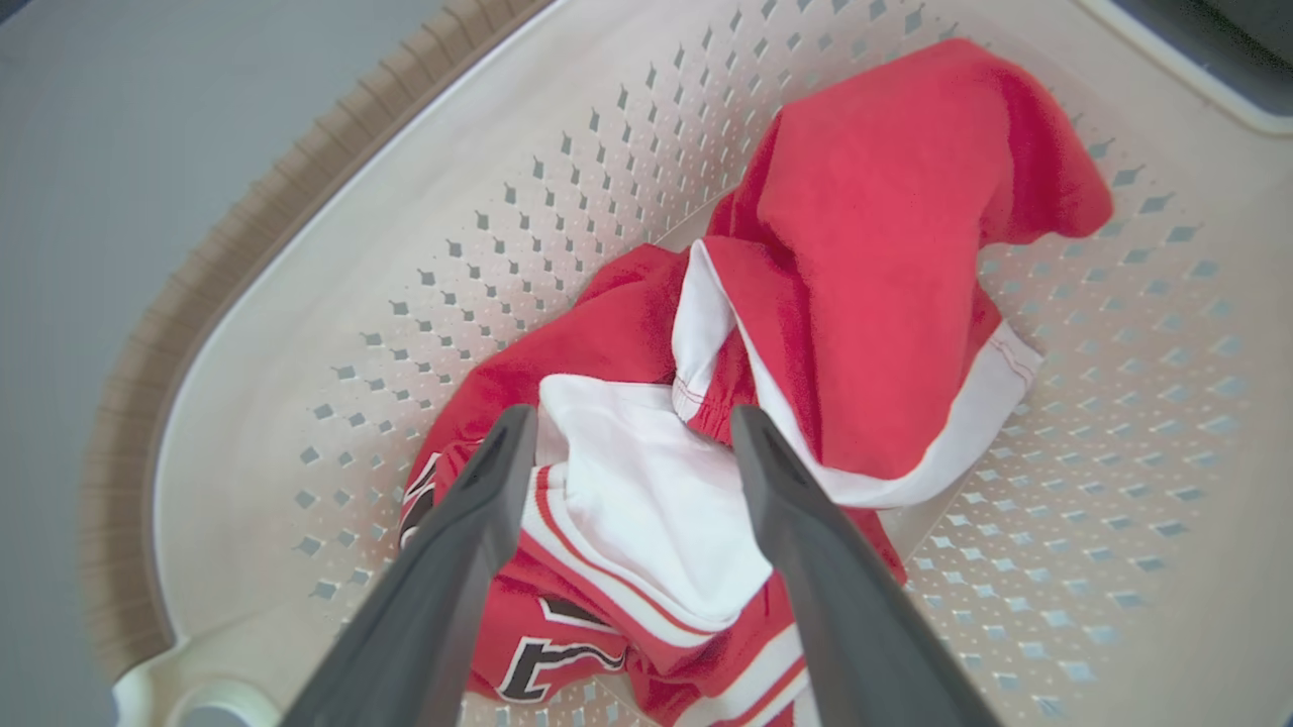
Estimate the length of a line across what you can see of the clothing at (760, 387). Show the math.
Actual size ≈ 17.3 cm
Edges: (593, 279), (928, 497)
Size in pixels = √((928 - 593)² + (497 - 279)²) = 400 px
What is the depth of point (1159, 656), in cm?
11.8
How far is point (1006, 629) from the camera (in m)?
0.157
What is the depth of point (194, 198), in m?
0.302
